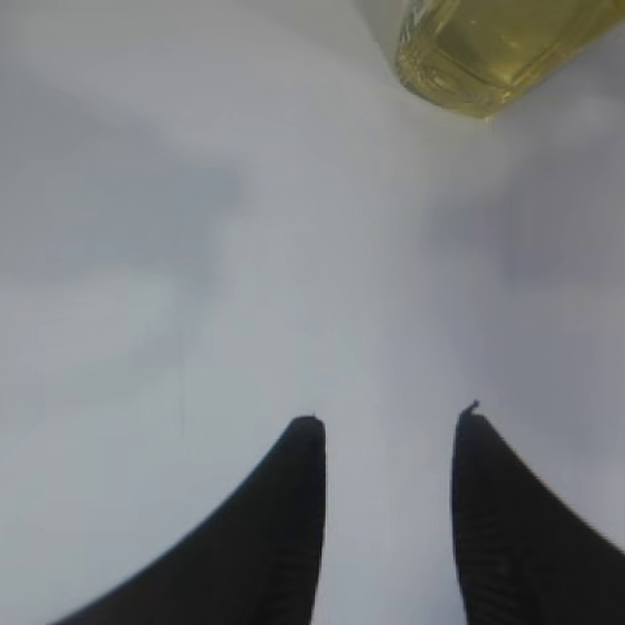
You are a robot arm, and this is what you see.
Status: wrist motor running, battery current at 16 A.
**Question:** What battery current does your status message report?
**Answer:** The battery current is reported as 16 A.

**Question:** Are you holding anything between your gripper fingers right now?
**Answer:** No, nothing.

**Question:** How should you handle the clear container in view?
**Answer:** Gently, keeping it upright.

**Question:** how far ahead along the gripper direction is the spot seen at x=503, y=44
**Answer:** About 173 mm.

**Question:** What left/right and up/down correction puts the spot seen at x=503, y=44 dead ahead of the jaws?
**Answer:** Right 46 mm / up 72 mm.

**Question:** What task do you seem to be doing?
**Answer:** I seem to be reaching towards a clear container of yellow liquid, perhaps to pick it up.

